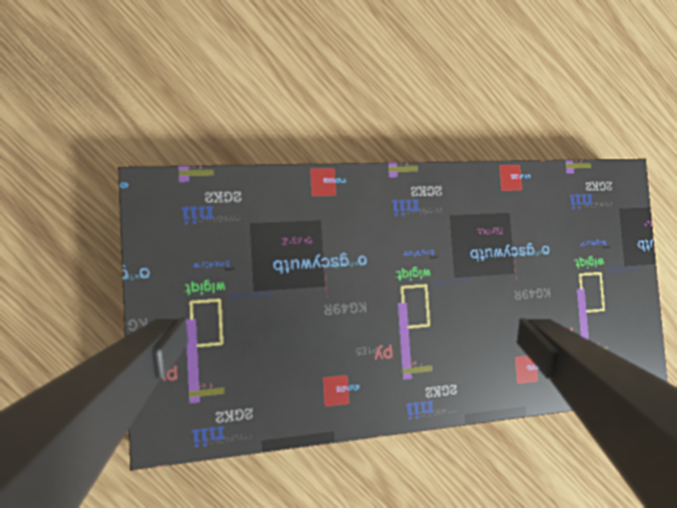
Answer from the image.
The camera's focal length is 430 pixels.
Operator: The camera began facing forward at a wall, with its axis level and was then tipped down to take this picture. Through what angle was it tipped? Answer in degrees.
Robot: 79 degrees.
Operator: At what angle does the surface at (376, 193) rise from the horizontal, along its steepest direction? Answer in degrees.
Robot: 0 degrees.
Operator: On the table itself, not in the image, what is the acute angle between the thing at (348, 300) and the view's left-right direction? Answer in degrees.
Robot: 4 degrees.
